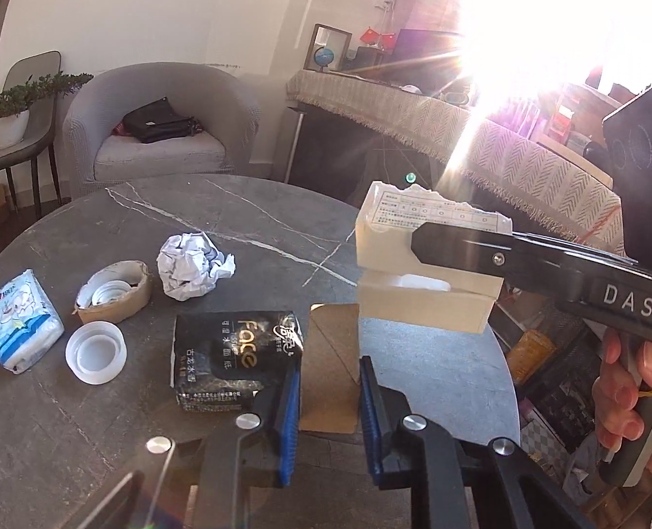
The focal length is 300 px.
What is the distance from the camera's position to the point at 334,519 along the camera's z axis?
3.95 inches

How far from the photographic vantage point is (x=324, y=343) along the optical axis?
111 millimetres

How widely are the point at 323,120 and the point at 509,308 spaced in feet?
3.997

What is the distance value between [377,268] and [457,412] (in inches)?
4.52

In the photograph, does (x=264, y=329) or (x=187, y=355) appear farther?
(x=264, y=329)

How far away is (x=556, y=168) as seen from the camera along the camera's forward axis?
1.683 ft

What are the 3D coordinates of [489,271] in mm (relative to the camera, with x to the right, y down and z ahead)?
(64, 2, 106)

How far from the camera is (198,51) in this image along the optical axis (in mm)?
1103

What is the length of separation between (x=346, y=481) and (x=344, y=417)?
5.4 cm

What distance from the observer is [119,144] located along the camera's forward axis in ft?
2.781

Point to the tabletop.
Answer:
(38, 430)

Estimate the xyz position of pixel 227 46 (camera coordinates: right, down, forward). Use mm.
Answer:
(-490, -1111, 1157)

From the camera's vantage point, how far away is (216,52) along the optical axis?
1.152 metres

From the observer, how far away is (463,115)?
2.340ft

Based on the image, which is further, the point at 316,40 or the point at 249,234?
the point at 316,40

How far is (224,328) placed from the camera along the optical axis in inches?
5.87

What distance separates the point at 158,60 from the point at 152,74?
4.81 inches

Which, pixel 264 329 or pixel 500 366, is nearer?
pixel 264 329
